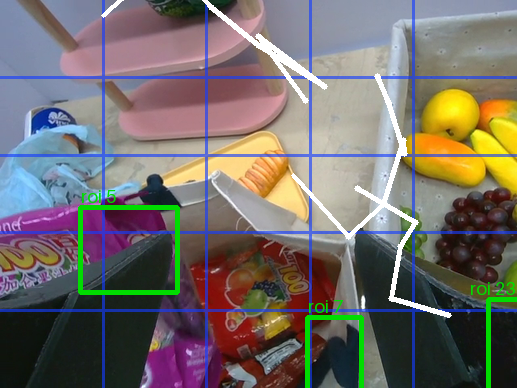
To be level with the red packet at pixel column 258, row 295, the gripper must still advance 8.1 centimeters.
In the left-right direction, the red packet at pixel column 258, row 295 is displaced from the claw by 0.6 centimeters left.
